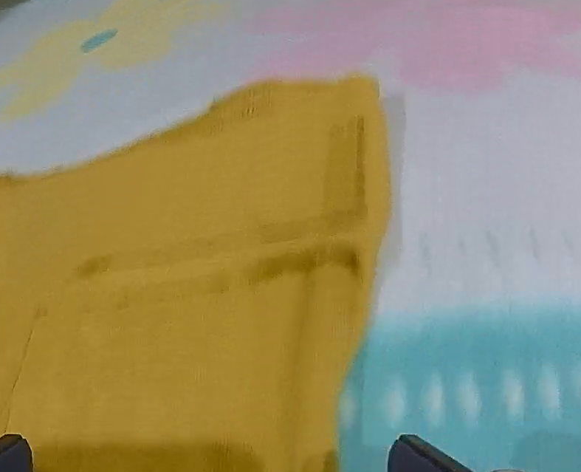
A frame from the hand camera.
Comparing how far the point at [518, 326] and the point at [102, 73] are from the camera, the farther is the point at [102, 73].
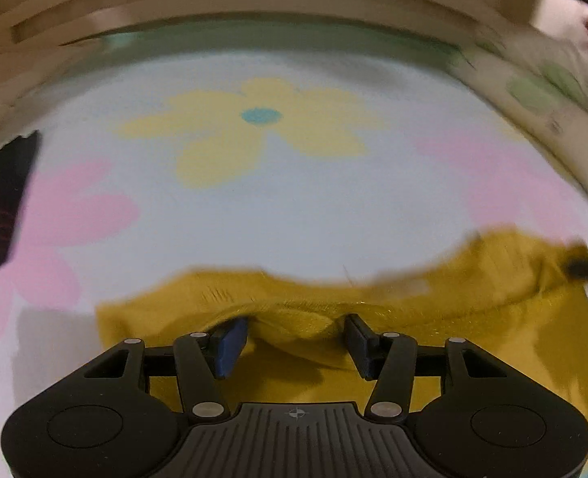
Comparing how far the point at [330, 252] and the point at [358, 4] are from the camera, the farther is the point at [358, 4].
